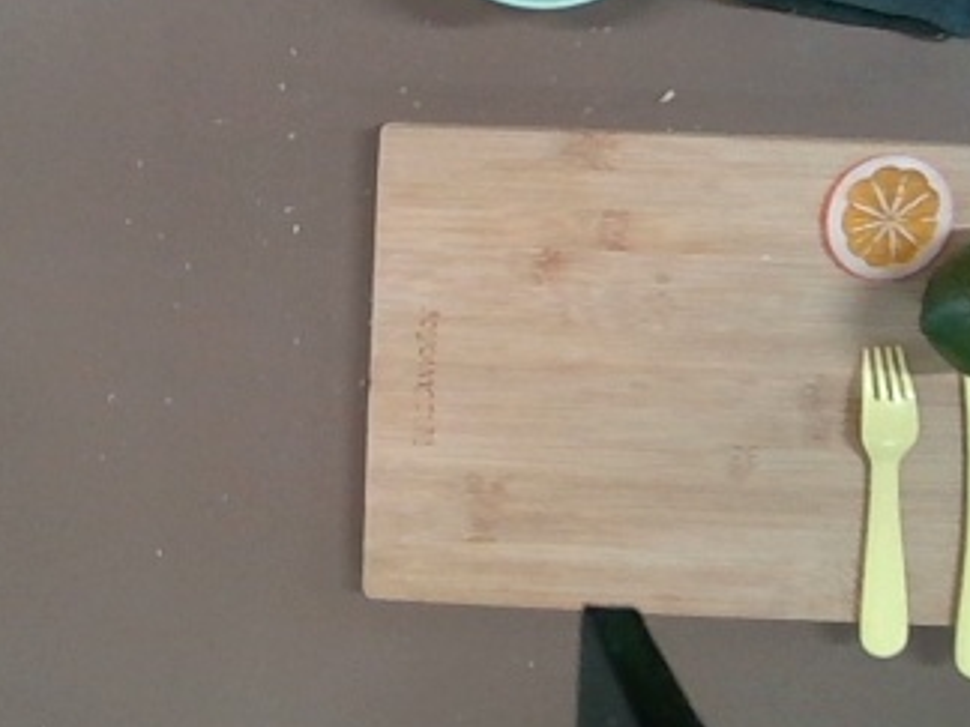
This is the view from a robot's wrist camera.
Distance from the jaw tips to the cutting board at (x=615, y=384) along the approach axis? I need it in centimeters. Roughly is fine. Leave out the unit.
38
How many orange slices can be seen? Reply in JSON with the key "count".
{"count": 1}
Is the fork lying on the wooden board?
Yes, the fork is lying on the board, with its handle reaching past the edge.
Looking at the image, how far left or right of the fingertips is the cutting board at (x=615, y=384)? I need it in centimeters. Roughly is fine.
right: 15
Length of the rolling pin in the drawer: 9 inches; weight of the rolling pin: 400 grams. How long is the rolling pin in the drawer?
The rolling pin in the drawer is 9 inches long.
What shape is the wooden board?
The wooden board is rectangular with slightly rounded corners.
